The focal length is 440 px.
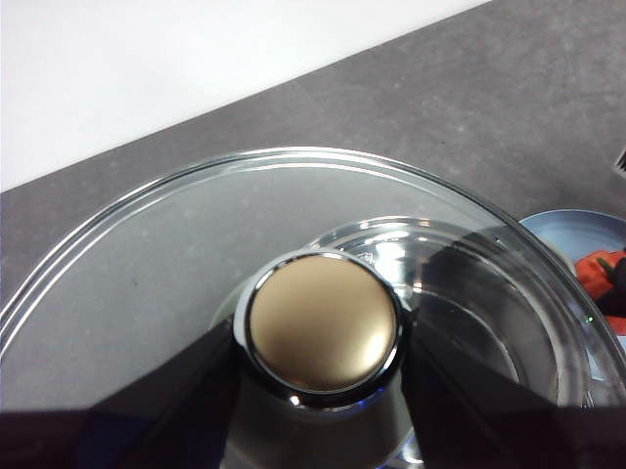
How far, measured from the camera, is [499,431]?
71 millimetres

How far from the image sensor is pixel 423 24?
87.8 centimetres

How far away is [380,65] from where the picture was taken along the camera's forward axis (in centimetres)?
80.3

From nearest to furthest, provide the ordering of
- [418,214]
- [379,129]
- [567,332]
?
[567,332] → [418,214] → [379,129]

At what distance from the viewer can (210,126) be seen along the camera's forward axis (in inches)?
29.40

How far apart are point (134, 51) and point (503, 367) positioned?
2.194 ft

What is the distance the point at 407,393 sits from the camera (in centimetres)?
11.4

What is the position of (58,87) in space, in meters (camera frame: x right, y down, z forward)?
(-0.367, -0.207, 0.624)

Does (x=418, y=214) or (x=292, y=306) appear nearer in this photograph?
(x=292, y=306)

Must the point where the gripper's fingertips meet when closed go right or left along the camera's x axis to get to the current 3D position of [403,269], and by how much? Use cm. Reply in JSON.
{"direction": "right", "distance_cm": 3.2}

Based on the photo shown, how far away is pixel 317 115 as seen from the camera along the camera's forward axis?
0.733 metres

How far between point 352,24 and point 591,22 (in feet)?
1.432

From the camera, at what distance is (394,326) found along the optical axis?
0.104m

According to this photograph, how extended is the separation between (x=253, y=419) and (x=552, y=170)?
0.598m

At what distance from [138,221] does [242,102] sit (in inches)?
26.00

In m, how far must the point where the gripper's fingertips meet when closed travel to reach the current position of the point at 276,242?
0.050

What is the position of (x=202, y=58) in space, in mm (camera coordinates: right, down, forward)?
(-185, -279, 702)

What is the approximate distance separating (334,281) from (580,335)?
0.096 meters

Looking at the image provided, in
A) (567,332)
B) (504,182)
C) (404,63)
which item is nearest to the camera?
(567,332)

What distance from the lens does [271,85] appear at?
79.4 cm

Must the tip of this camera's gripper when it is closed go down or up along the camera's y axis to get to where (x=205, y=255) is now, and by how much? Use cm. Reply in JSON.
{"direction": "up", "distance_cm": 1.9}

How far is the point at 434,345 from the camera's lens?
0.105 m

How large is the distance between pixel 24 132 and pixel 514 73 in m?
0.762

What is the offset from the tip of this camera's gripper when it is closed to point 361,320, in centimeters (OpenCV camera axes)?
(1.0, -0.7, -2.9)

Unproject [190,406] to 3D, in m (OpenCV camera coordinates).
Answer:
(-0.025, 0.033, 0.087)

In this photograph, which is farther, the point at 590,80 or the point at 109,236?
the point at 590,80

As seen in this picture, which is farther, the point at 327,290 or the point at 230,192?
the point at 230,192
